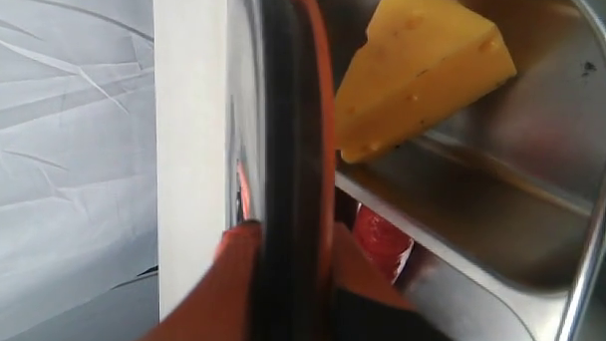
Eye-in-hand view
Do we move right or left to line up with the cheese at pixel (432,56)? right
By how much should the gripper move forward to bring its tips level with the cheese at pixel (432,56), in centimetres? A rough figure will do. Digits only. 6
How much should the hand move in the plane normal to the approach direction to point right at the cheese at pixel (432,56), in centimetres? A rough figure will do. right 5, up 4
